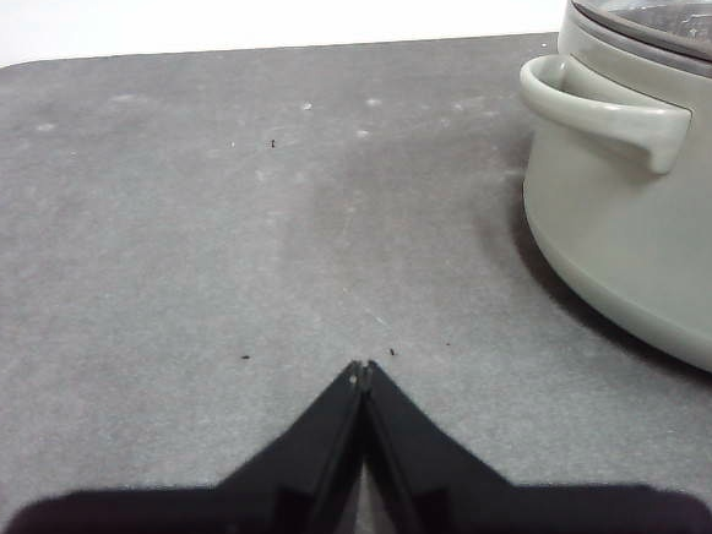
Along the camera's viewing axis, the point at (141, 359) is 27.0 centimetres out.
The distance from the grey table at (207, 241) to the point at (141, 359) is 10.1 centimetres.
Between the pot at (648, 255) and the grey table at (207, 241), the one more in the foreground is the pot.
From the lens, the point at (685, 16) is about 31.5 centimetres away.
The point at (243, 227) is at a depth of 36.2 centimetres.
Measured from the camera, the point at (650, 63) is 20.3 centimetres away.
